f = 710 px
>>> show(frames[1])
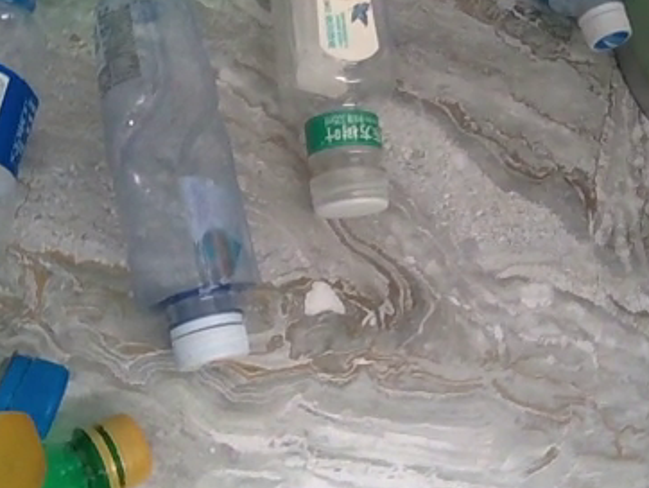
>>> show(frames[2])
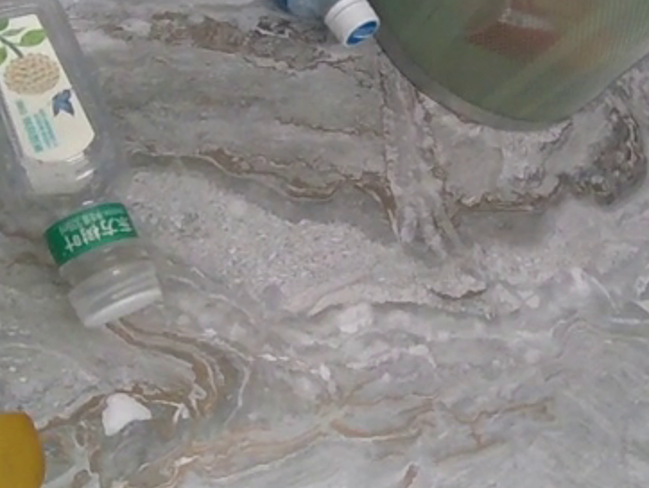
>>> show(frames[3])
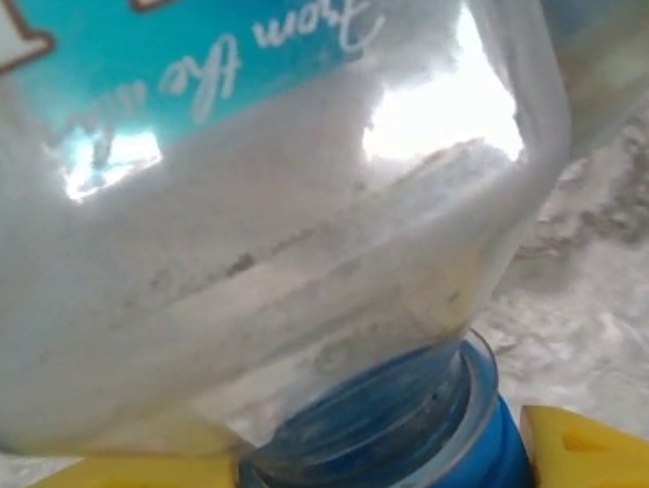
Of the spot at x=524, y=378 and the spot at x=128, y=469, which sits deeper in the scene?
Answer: the spot at x=524, y=378
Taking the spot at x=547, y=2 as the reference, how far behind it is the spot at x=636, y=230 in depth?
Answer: 5.7 in
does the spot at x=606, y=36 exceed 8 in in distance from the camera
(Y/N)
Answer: Y
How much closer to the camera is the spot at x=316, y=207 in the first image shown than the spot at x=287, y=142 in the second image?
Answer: 3.0 in
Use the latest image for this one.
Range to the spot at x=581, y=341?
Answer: 17.4 in
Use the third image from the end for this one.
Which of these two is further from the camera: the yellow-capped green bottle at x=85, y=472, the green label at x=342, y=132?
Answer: the green label
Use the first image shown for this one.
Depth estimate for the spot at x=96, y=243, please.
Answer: 13.4 in
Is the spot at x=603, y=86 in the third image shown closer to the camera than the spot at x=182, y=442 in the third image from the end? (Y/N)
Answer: N
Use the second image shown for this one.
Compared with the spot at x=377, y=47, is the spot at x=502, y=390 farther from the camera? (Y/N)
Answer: N
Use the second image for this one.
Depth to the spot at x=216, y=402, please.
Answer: 14.4 in
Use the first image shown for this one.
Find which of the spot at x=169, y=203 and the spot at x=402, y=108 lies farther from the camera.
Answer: the spot at x=402, y=108
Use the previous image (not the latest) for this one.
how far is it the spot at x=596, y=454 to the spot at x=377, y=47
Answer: 12.1 in
